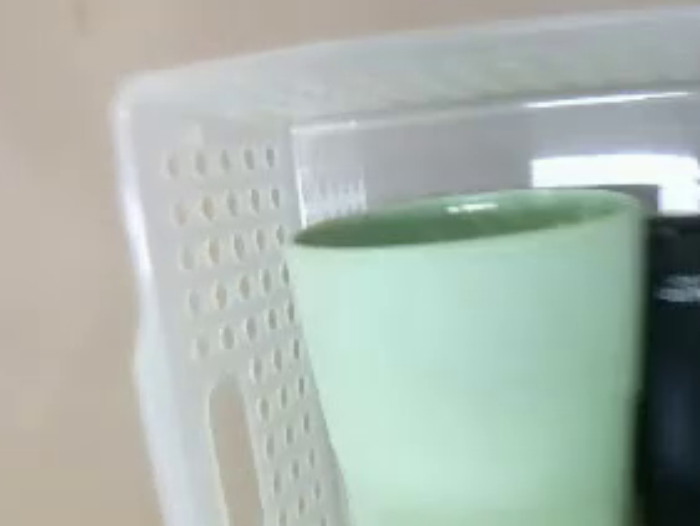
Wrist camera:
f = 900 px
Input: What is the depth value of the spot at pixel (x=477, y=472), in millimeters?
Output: approx. 195 mm
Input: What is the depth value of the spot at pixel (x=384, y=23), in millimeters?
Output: approx. 269 mm
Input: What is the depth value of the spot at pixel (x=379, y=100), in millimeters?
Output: approx. 253 mm
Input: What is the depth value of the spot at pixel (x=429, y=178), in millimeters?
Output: approx. 269 mm
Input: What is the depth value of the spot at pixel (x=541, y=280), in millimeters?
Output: approx. 184 mm
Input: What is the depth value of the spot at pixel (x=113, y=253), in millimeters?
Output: approx. 321 mm
